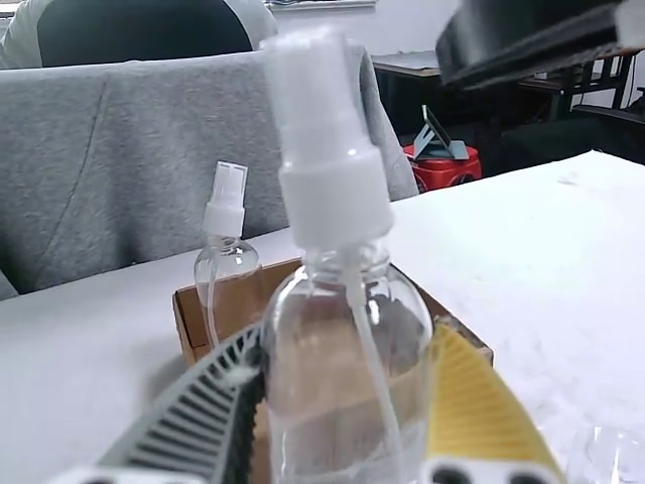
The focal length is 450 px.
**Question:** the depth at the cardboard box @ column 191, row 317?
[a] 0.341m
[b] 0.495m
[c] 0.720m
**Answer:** [a]

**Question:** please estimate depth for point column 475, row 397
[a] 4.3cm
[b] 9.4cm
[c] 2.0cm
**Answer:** [b]

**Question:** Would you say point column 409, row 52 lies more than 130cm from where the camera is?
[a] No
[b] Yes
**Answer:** [b]

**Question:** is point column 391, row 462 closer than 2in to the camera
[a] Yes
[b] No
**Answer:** [b]

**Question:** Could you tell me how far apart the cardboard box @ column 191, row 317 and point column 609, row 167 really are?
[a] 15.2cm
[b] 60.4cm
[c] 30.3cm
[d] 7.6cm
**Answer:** [b]

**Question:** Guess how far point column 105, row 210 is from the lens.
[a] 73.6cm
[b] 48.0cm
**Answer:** [b]

